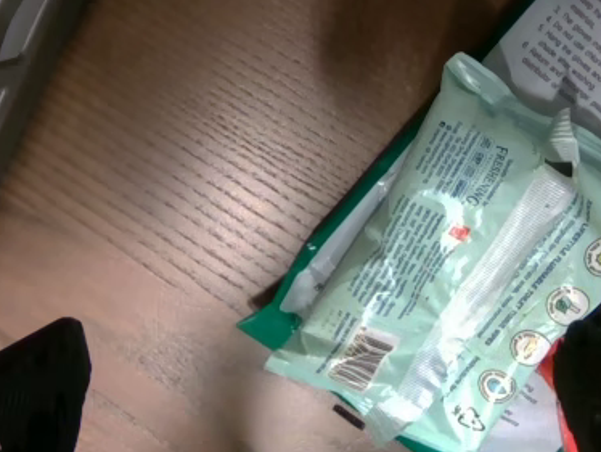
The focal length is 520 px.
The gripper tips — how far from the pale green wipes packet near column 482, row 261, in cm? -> 8.9 cm.
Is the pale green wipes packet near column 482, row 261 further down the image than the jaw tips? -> No.
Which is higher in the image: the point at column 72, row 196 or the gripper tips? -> The point at column 72, row 196.
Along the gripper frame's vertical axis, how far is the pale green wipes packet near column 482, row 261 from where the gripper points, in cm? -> 2.8 cm down.
